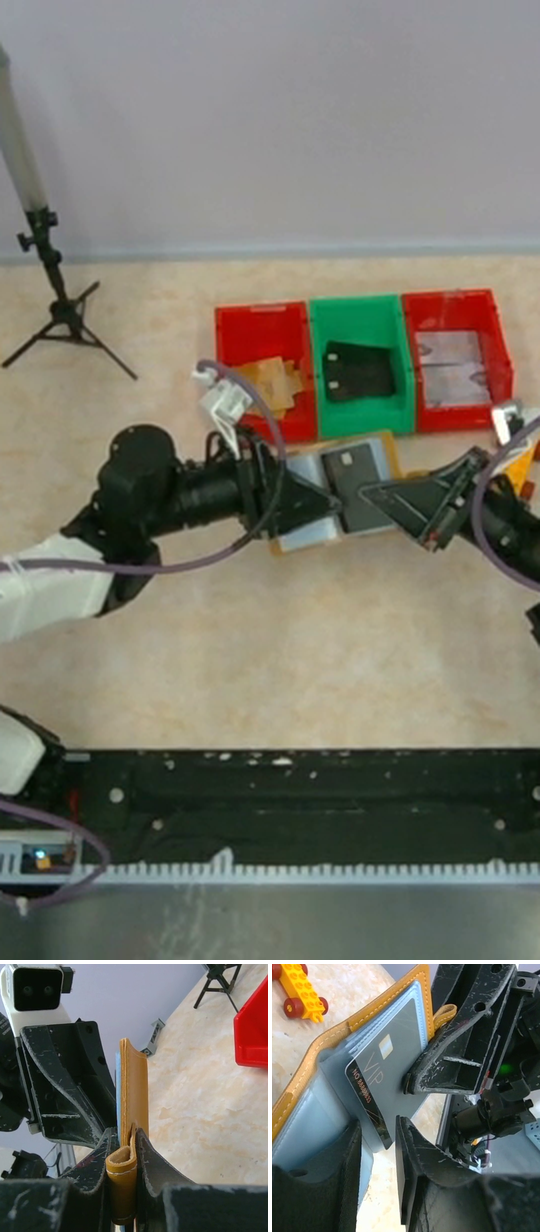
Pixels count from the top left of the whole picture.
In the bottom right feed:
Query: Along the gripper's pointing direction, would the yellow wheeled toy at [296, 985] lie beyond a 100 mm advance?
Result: Yes.
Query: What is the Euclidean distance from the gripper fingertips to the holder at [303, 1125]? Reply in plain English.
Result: The gap from the gripper tips to the holder at [303, 1125] is around 55 mm.
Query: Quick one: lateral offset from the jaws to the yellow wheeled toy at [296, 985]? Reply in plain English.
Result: The arm's lateral step to align the jaws with the yellow wheeled toy at [296, 985] is 118 mm to the left.
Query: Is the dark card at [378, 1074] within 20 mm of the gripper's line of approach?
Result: No.
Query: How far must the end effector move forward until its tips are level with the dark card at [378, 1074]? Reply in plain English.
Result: Looking down the gripper's axis, the fingertips are behind the dark card at [378, 1074] by 9 mm.
